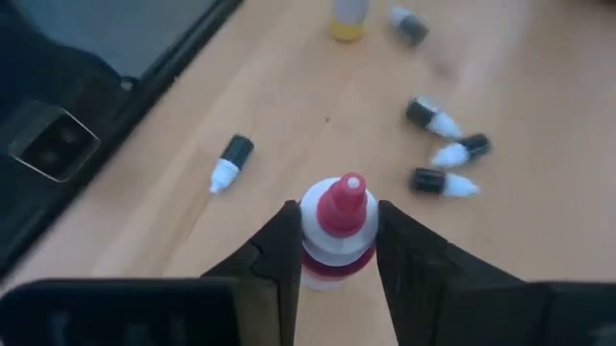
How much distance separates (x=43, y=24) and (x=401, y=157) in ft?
1.23

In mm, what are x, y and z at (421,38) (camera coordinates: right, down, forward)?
(111, -130, 302)

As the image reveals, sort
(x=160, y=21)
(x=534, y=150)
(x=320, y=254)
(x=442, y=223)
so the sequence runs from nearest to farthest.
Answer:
(x=320, y=254) < (x=442, y=223) < (x=534, y=150) < (x=160, y=21)

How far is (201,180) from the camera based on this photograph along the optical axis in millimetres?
244

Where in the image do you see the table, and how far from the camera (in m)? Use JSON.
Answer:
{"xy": [444, 152], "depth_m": 0.245}

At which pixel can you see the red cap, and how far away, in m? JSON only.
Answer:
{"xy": [345, 204], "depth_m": 0.087}

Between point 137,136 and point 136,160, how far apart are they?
0.077 ft

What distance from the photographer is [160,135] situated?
0.857 ft

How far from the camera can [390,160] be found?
0.841 feet

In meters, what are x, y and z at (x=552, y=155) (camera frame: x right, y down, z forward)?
(0.208, -0.014, 0.260)

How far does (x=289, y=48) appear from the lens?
0.31m

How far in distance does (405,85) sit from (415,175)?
0.324ft

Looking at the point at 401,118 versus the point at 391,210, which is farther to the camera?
the point at 401,118

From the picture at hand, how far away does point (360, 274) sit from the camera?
0.22 meters

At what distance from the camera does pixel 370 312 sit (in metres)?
0.21

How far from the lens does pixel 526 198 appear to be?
0.24 metres

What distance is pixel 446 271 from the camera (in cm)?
6.4

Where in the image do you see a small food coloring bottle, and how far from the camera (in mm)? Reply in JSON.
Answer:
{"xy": [338, 231], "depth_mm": 94}

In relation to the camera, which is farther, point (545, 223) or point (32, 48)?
point (32, 48)

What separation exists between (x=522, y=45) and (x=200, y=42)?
0.32 meters
